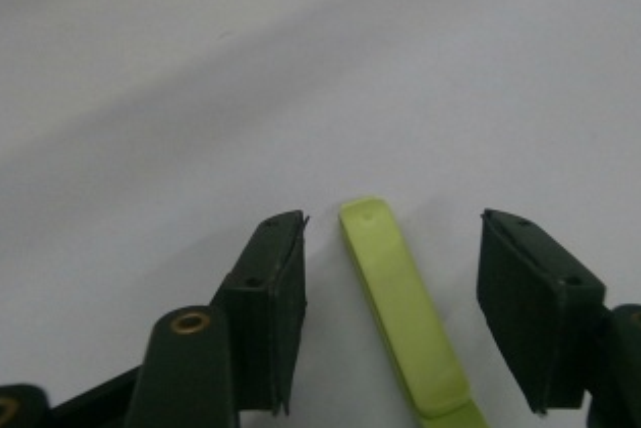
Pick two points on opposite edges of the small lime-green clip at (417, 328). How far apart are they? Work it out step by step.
Physical size ≈ 1.4 cm
Edge pixels: (386, 343), (438, 320)
Size in the image = √((438 - 386)² + (343 - 320)²) = 57 px
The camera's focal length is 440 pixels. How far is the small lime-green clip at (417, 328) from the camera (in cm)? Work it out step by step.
Distance from the camera = focal length × physical size / size in the image = 440 × 1.4 / 57 = 10.8 cm
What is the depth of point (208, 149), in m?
0.135
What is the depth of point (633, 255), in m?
0.128
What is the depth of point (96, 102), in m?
0.140
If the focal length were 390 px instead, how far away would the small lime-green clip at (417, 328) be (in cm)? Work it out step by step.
Distance from the camera = focal length × physical size / size in the image = 390 × 1.4 / 57 = 9.6 cm
